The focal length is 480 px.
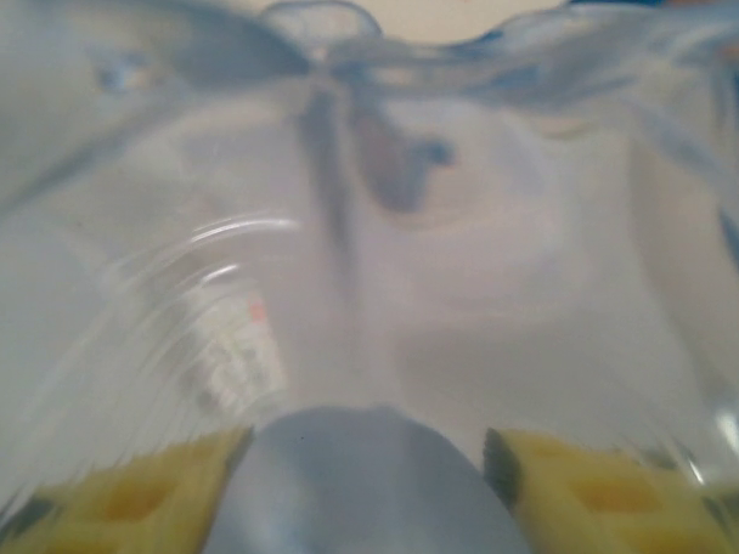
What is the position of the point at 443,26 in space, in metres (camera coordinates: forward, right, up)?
(0.539, 0.084, 0.286)

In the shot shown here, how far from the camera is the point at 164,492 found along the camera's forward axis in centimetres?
7.5

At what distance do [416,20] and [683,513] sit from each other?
0.556 metres

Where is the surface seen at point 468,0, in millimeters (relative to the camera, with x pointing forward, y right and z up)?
(514, 108, 301)

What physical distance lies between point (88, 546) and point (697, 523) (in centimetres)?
7.7

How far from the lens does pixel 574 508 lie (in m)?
0.061

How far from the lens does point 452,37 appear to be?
1.827 feet

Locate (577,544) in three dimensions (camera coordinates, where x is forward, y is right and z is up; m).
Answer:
(0.057, 0.025, -0.032)

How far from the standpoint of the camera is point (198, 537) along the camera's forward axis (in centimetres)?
6.3

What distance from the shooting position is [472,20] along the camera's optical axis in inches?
21.28

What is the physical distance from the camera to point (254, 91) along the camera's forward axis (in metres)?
0.256

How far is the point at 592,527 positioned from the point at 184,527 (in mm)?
49

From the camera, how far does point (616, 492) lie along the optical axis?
7.3 cm

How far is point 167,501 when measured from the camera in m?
0.073

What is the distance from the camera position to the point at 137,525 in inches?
2.31
